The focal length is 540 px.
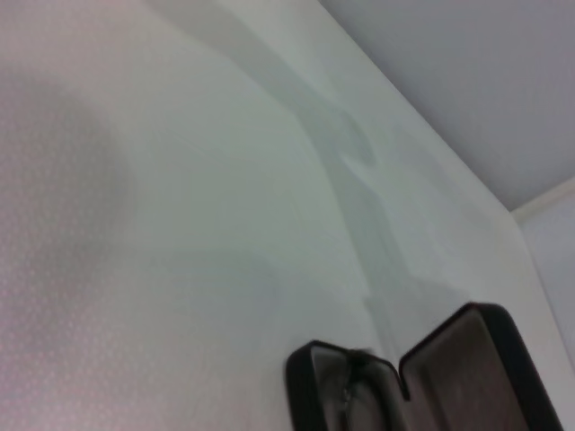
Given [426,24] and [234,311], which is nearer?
[234,311]

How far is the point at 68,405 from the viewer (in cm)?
13.3

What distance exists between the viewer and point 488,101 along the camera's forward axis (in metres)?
0.481

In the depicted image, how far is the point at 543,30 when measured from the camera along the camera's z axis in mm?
436

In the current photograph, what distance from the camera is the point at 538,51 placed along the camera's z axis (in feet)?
1.468

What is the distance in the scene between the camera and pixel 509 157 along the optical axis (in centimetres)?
51.8

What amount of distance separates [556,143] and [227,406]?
444mm

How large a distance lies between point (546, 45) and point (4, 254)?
43.8 cm

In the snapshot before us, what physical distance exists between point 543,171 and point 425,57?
17.2cm

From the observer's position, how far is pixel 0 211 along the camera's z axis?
143 mm

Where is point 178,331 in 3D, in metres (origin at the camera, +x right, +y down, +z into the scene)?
(-0.035, 0.035, 0.167)

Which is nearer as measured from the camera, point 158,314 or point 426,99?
point 158,314

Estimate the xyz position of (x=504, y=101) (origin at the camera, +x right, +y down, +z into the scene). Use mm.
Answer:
(184, -101, 480)

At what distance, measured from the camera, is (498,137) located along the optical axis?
0.504m

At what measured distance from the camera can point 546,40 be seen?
44.1 centimetres

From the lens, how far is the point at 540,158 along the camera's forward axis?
0.516m

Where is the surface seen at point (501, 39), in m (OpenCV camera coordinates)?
(0.168, -0.143, 0.443)

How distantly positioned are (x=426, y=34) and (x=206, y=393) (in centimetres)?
36.9

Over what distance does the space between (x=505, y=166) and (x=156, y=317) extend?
0.442 m
